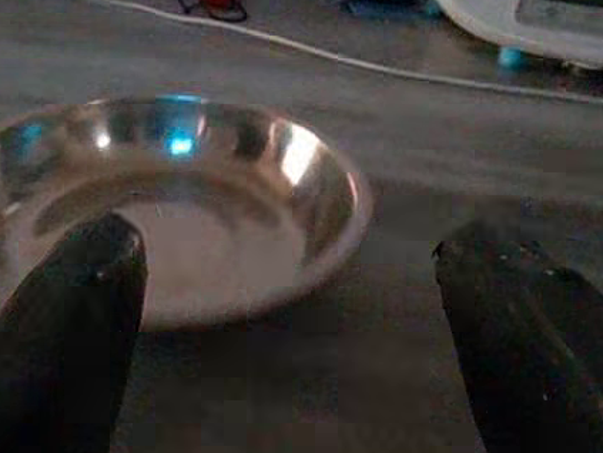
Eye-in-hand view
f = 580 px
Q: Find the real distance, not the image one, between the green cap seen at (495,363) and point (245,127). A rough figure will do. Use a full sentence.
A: I can't spot any green cap.
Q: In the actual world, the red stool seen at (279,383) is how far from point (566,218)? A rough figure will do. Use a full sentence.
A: I don't see a red stool.
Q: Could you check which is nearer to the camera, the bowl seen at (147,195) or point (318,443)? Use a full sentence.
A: Of the bowl seen at (147,195) and point (318,443), nearest the camera position is point (318,443).
